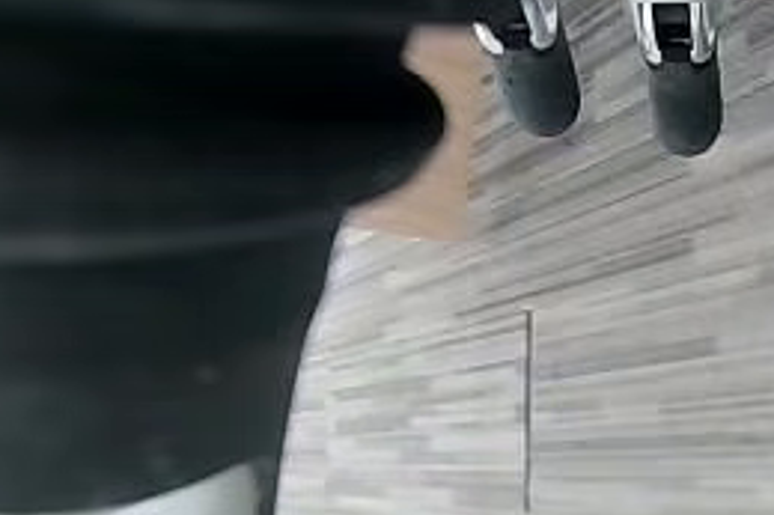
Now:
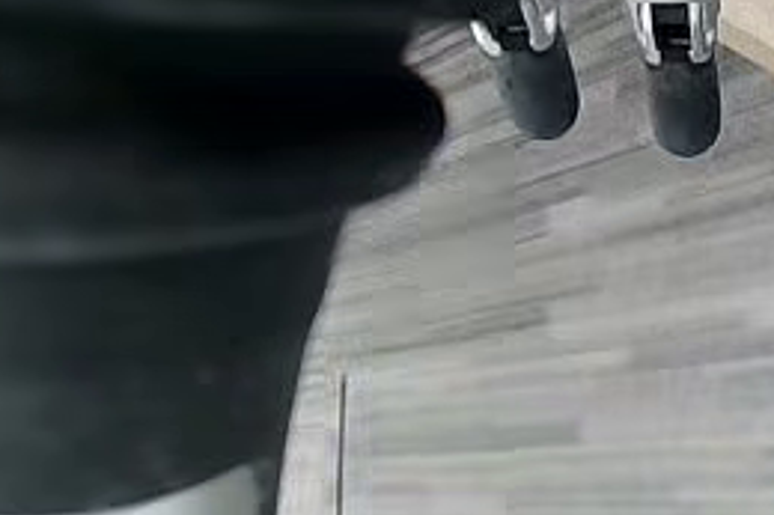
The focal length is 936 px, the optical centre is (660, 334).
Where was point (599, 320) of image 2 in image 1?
[737, 238]
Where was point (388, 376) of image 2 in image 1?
[566, 308]
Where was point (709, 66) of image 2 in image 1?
on the gripper
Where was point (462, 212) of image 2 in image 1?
[626, 155]
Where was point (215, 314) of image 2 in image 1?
on the gripper
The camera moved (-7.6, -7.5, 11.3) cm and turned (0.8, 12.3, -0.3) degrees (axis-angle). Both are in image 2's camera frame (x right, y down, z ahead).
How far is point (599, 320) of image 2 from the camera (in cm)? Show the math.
Same point in image 1: (737, 238)
Lens distortion: small
Corrected for the turn = (737, 238) rotated by (-0.8, -12.3, 0.3) degrees = (536, 251)
Parallax in y = 251 − 320 = -69 px
Pixels from centre = 251 − 334 = -83 px
Depth = (focal length × move down − pixels from centre × move ahead) ÷ parallax = (936 × (-7.5) − (-83) × 11.3) ÷ (-69) = (-7020 − (-937.9)) ÷ (-69) = -6082.1 ÷ (-69) = 88.1 cm
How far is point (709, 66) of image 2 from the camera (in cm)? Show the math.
Same point in image 1: it moves with the camera, so can't triangulate
Estimated depth ≈ 16.1 cm
